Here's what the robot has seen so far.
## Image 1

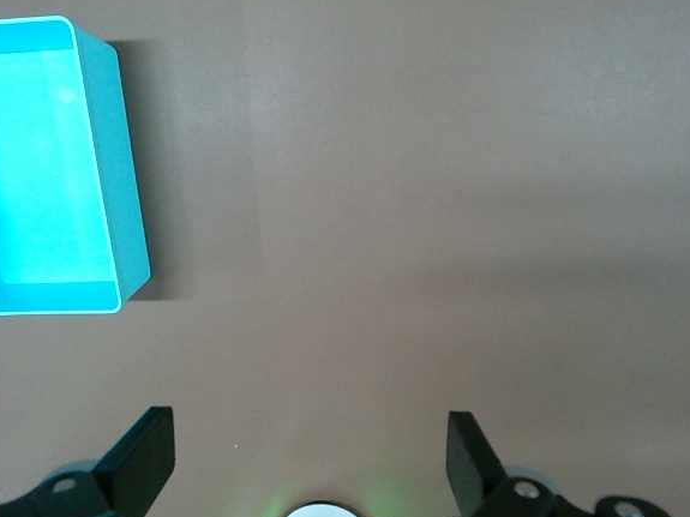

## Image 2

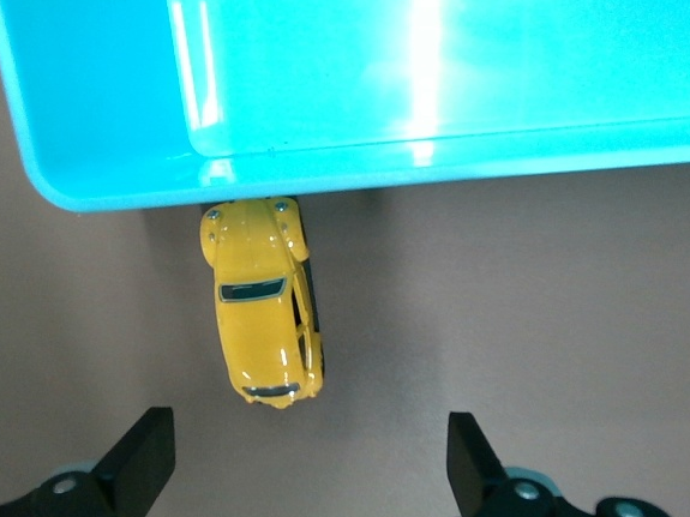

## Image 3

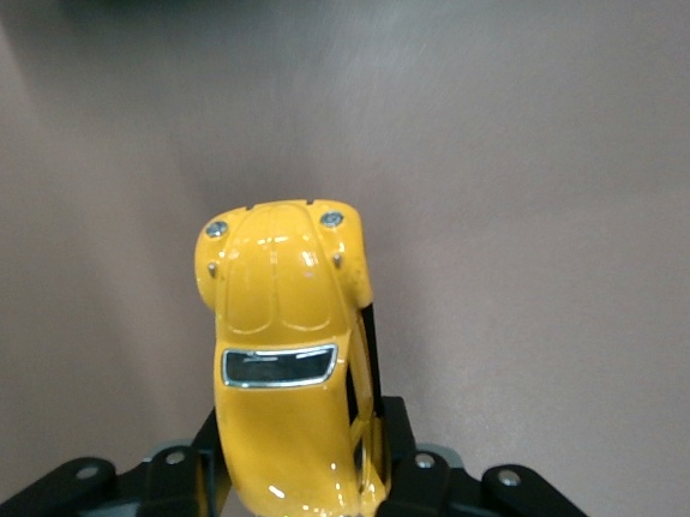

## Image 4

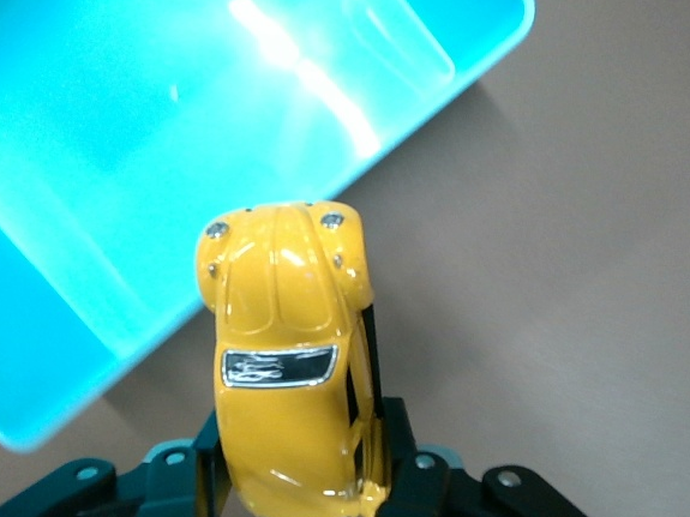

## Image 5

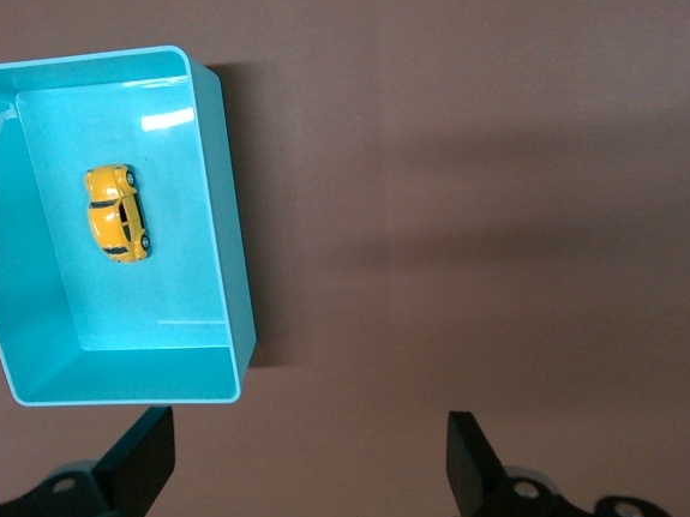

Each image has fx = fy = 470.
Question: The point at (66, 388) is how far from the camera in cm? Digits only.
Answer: 49.5

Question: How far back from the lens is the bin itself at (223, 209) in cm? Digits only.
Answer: 43.7

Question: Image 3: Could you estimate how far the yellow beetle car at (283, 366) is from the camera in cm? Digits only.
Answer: 11.4

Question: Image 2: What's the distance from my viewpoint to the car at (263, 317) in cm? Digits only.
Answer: 20.6

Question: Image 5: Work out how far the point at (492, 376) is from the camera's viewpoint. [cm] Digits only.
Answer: 53.2

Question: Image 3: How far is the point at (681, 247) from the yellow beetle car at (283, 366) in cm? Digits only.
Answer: 23.0

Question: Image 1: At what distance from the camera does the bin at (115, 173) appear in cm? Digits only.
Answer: 55.1

